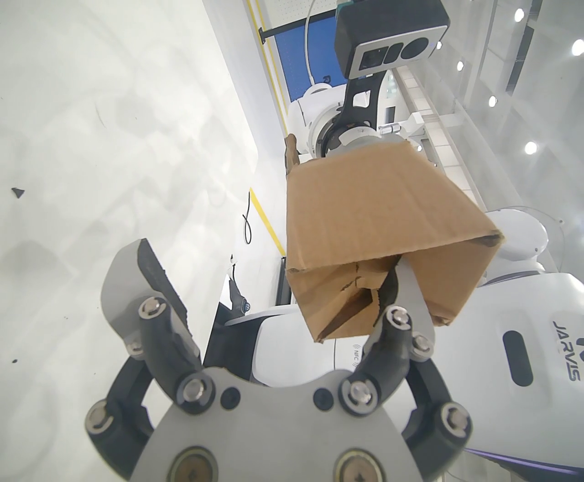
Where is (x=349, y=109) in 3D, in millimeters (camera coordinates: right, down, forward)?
(71, -136, 214)

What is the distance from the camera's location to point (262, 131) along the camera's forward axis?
225.7 centimetres

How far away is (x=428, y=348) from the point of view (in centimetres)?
7.3

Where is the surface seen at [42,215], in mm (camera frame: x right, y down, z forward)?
(-185, -24, 158)

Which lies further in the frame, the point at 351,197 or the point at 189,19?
the point at 189,19

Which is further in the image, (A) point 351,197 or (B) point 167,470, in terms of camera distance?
(A) point 351,197

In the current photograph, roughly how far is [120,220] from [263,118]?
2494 mm

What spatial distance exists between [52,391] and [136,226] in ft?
0.538

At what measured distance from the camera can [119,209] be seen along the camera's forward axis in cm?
22.2

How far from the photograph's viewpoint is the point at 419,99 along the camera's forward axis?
460.6 centimetres

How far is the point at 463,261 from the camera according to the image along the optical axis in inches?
3.62

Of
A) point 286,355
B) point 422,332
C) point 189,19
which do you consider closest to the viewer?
point 422,332

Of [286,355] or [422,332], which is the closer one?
[422,332]

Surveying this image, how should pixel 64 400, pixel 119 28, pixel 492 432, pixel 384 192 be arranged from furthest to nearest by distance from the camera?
pixel 492 432, pixel 119 28, pixel 64 400, pixel 384 192

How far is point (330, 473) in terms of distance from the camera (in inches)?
1.77

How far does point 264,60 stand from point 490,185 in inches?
163.96

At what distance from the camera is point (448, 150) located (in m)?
4.162

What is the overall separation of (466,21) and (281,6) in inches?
177.38

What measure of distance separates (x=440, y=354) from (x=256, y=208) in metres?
1.886

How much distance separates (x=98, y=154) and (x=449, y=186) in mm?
279

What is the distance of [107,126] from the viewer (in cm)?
21.0

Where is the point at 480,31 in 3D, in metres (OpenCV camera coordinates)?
(3.719, -3.945, 3.465)

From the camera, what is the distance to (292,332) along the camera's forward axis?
1.579 ft
